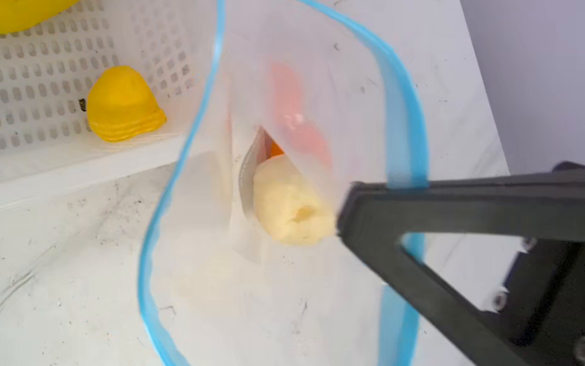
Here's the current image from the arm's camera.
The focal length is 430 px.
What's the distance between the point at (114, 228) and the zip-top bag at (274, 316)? 168 millimeters
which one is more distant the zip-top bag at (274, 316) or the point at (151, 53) the zip-top bag at (274, 316)
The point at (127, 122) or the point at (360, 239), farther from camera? the point at (127, 122)
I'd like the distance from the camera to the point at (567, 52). 692 millimeters
